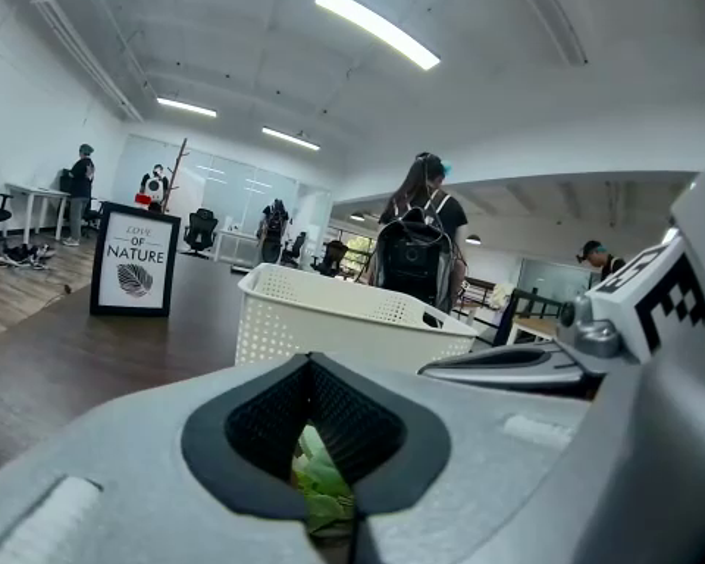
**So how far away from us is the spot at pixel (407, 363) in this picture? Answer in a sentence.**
Along the camera's viewing axis, the spot at pixel (407, 363) is 0.31 m out.

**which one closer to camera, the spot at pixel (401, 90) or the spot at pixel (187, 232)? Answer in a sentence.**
Of the two, the spot at pixel (401, 90) and the spot at pixel (187, 232), the one nearest the camera is the spot at pixel (401, 90).

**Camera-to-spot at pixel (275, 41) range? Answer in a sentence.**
The estimated depth of the spot at pixel (275, 41) from the camera is 1.94 m.

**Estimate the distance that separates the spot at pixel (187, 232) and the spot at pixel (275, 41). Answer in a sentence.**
distance from the spot at pixel (187, 232) to the spot at pixel (275, 41) is roughly 3.57 m

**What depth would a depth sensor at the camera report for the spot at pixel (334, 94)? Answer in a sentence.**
From the viewpoint of this photo, the spot at pixel (334, 94) is 3.06 m away.

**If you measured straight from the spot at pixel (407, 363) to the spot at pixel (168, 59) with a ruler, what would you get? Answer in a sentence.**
In the real scene, the spot at pixel (407, 363) and the spot at pixel (168, 59) are separated by 5.37 m, point to point.

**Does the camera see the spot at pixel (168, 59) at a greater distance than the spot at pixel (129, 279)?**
Yes

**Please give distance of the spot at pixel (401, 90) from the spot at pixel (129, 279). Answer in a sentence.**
The spot at pixel (401, 90) and the spot at pixel (129, 279) sit about 4.05 m from each other.

